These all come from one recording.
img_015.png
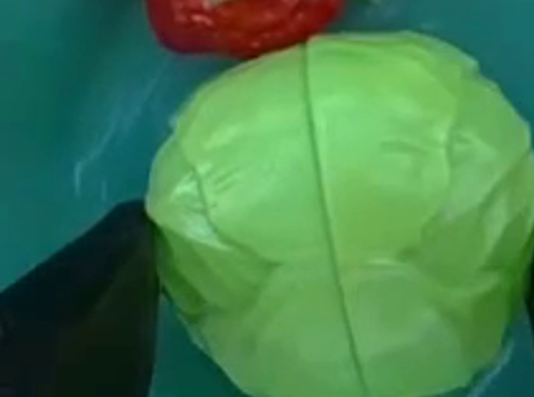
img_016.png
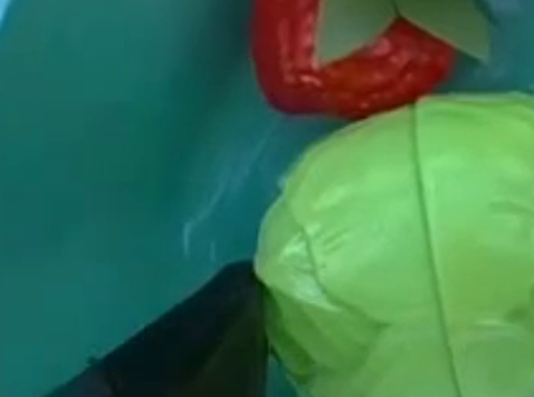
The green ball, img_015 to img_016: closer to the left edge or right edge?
Right edge
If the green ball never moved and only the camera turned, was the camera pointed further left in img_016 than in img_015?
Yes
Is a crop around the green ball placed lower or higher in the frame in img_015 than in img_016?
Higher
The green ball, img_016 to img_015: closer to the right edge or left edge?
Left edge
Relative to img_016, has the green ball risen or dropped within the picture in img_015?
Risen
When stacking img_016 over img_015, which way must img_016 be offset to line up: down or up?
Up
